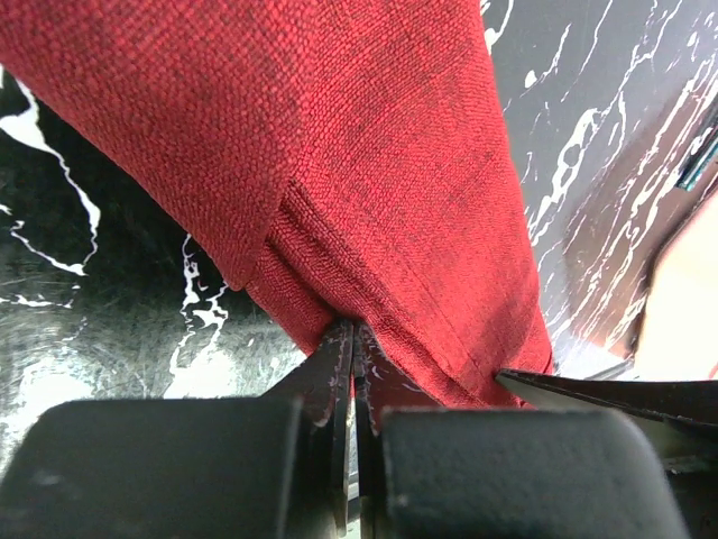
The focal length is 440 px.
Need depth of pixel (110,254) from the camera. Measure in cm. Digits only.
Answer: 9.4
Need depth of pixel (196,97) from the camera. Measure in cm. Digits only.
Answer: 7.7
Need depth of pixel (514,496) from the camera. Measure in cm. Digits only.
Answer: 3.0
